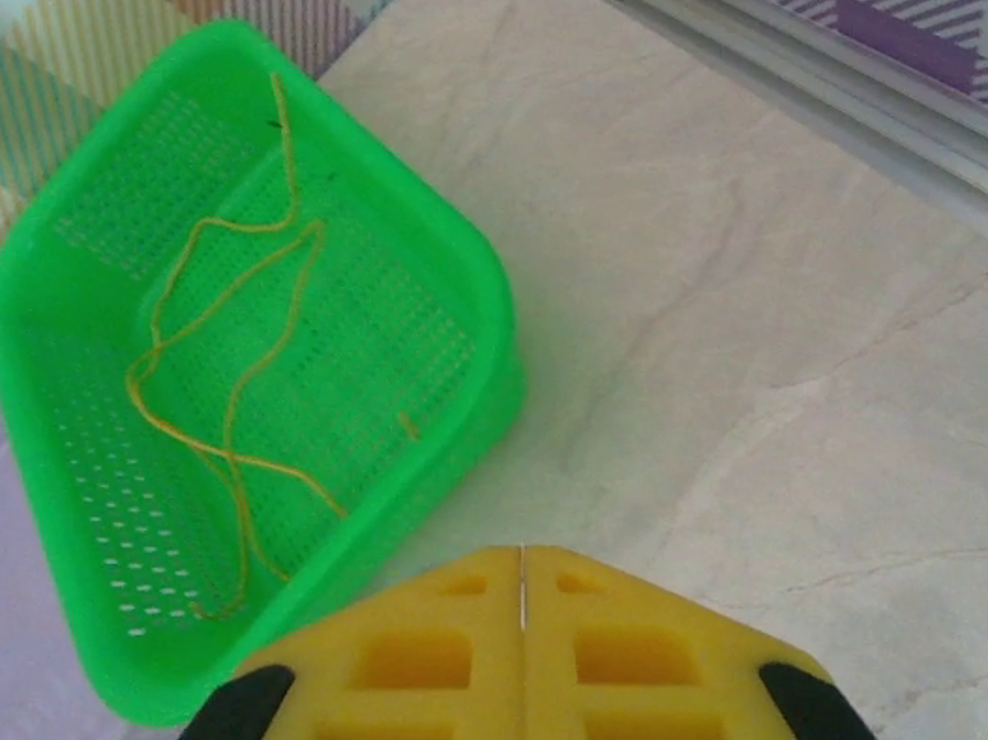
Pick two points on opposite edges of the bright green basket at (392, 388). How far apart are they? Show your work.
Actual size ≈ 26.3 cm
Edge pixels: (47, 556), (402, 165)
Size in pixels = √((402 − 47)² + (556 − 165)²) = 528 px
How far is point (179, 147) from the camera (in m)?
0.519
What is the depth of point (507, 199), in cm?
44.2
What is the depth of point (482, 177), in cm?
45.7
